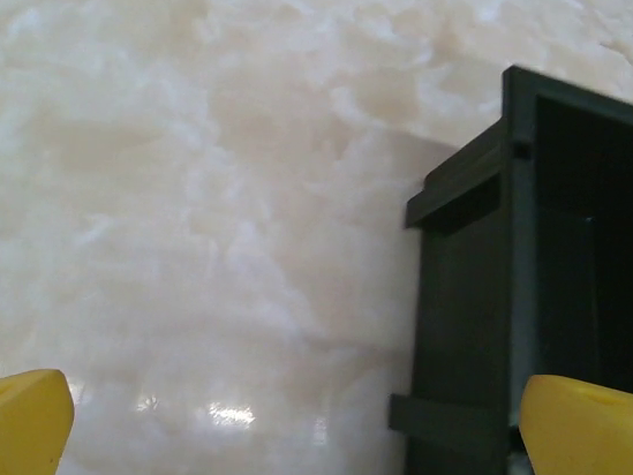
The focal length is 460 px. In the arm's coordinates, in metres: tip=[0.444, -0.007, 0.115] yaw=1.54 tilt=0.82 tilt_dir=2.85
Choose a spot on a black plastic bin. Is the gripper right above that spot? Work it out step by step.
Black plastic bin: at (511, 279)
Going straight down, the gripper lands at: (230, 390)
Error right in the picture ≈ 0.071 m
Error up in the picture ≈ 0.032 m
Picture right, in the arm's axes = (cos(yaw), sin(yaw)) = (cos(1.54), sin(1.54)) = (0.031, 1.000)
Picture up, in the arm's axes = (-sin(yaw), cos(yaw)) = (-1.000, 0.031)
Move = error right × picture right + error up × picture up = 0.071 × (0.031, 1.000) + 0.032 × (-1.000, 0.031) = (-0.030, 0.072) m
Goal = tip + move = (0.444, -0.007) + (-0.030, 0.072) = (0.414, 0.065) m
Length of the move = √((-0.030)² + 0.072²) = 0.078 m
Lined up (within 0.02 m)? 0.078 ≥ 0.02, so no
